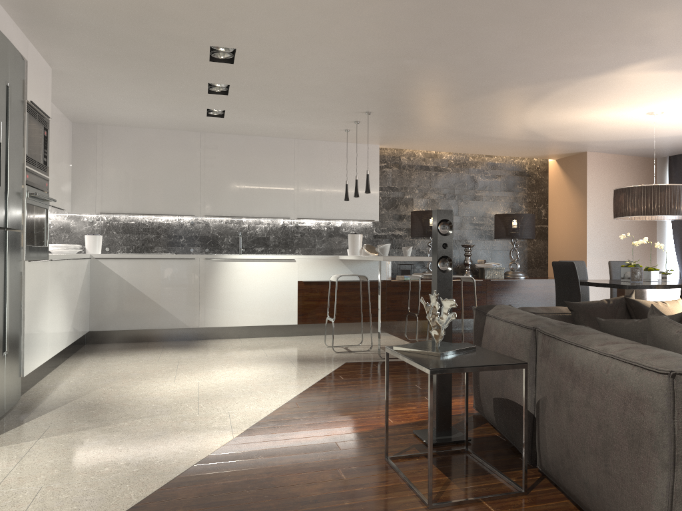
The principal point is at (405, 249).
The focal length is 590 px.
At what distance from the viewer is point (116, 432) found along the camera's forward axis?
3303mm

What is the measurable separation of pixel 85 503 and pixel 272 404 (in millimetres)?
1619

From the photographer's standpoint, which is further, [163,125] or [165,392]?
[163,125]

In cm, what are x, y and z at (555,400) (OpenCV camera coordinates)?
(62, 63, 242)

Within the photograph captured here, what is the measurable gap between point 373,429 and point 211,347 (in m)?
3.47

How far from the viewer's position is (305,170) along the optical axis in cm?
758

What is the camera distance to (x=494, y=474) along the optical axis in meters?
2.73

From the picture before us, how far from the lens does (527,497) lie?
2.47 metres

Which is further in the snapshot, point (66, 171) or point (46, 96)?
point (66, 171)

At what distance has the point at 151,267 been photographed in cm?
665

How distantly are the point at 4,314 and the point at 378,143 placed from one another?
500cm

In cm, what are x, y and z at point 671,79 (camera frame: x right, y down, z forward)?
(222, -142, 490)

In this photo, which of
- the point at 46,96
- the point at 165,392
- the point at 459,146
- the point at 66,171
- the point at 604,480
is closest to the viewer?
the point at 604,480

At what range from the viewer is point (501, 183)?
8.93 metres

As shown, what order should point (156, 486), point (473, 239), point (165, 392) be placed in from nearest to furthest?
point (156, 486) → point (165, 392) → point (473, 239)

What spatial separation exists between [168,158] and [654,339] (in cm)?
626

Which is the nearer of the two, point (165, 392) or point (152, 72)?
point (165, 392)

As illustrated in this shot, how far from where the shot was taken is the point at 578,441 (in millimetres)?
2198

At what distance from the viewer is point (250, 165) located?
736 cm

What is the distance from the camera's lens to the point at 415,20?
12.2 feet

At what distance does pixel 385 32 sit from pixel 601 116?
3.18 metres

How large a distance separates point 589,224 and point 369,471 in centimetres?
637

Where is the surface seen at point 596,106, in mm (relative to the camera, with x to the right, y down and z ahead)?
(1887, -1418, 5783)
